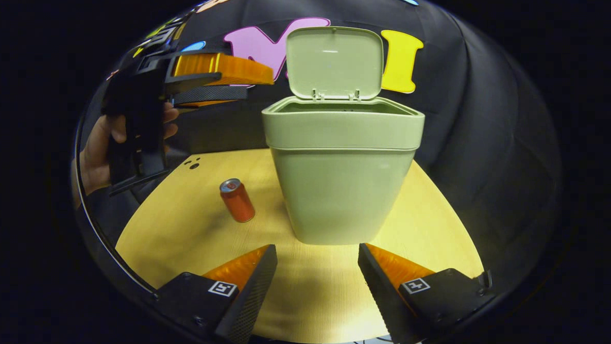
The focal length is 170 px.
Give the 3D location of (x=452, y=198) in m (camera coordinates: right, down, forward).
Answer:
(0.671, 0.131, 0.523)

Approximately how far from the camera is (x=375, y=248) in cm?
12.0

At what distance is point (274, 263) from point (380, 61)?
1.350 feet

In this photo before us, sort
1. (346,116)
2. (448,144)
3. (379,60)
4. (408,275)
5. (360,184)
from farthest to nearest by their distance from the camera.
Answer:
1. (448,144)
2. (379,60)
3. (360,184)
4. (346,116)
5. (408,275)

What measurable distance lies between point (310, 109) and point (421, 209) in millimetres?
386

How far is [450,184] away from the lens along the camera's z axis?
1.761 ft

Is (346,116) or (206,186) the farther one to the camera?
(206,186)

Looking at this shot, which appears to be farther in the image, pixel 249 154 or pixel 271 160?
pixel 249 154

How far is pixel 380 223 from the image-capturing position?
0.836ft

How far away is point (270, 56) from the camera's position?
0.405 meters

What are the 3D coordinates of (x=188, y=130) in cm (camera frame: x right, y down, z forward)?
(-58.2, -23.7, 64.3)

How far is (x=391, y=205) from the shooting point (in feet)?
0.745

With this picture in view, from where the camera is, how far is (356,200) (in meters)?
0.219

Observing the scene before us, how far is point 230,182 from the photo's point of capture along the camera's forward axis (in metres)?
0.360

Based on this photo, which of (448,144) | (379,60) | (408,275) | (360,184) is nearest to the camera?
(408,275)

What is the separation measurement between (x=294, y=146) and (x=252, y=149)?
635 mm

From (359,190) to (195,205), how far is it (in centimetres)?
51.2

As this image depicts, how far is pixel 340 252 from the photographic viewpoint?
0.292 m

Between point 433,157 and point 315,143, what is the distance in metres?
0.753

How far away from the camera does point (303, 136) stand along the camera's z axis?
167mm

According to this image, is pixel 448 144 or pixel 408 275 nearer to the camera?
pixel 408 275

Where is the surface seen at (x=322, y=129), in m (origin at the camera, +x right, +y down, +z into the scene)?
(0.017, -0.048, 0.160)

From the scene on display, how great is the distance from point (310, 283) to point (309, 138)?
0.276 m
